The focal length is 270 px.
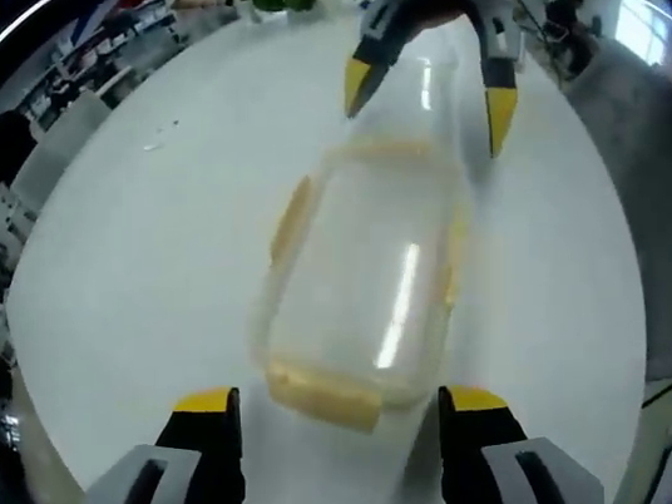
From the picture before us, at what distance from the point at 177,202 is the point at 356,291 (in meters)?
0.197

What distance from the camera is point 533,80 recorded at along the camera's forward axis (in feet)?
0.888

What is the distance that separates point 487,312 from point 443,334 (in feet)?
0.104

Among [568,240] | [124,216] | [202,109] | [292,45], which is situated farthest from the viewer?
[292,45]

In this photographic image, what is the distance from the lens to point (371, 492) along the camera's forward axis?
0.329 feet

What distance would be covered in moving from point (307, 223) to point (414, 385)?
0.126 m

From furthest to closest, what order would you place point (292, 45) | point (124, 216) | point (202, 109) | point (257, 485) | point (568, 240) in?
point (292, 45)
point (202, 109)
point (124, 216)
point (568, 240)
point (257, 485)

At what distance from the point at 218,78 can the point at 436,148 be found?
1.403ft

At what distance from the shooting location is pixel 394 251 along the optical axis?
0.167 meters

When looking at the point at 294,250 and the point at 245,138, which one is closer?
the point at 294,250

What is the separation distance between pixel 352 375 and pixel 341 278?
5.9cm

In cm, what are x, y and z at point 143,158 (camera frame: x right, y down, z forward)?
(-27.9, -13.9, 29.6)

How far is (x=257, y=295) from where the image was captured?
0.547 ft

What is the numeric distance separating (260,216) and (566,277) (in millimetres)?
235

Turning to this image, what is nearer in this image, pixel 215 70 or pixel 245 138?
pixel 245 138

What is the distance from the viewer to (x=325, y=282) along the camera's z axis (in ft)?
0.537

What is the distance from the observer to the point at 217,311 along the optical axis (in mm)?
166

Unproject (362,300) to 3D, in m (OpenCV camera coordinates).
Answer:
(0.016, 0.028, 0.155)

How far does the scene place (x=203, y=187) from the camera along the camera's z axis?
9.01 inches

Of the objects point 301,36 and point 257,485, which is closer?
point 257,485

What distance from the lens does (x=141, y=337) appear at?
164 mm

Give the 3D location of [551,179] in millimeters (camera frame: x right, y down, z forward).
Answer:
(195, -69, 178)

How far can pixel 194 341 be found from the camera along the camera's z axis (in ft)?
0.517
